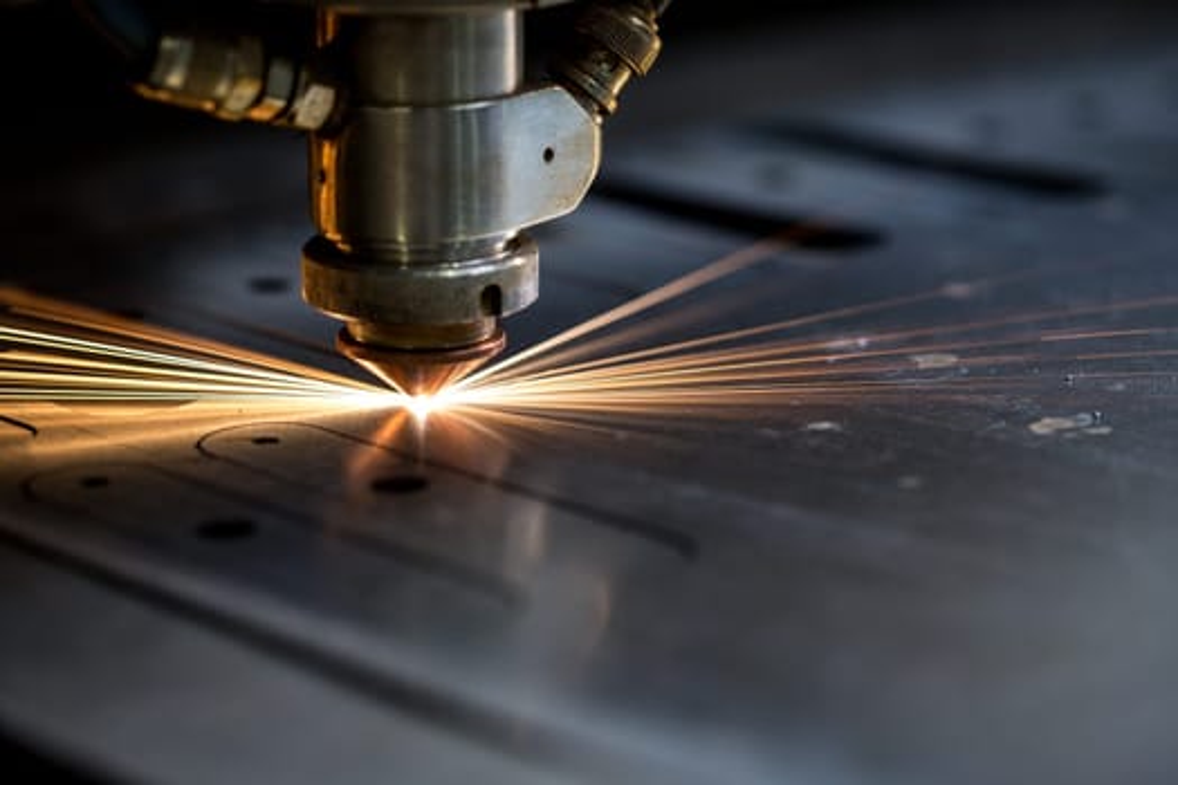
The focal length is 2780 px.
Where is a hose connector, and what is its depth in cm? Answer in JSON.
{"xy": [236, 81], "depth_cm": 45.7}
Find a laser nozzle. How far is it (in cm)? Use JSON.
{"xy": [420, 362], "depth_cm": 49.5}
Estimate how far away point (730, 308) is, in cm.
59.0
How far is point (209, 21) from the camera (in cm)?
45.6
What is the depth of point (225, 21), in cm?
45.8
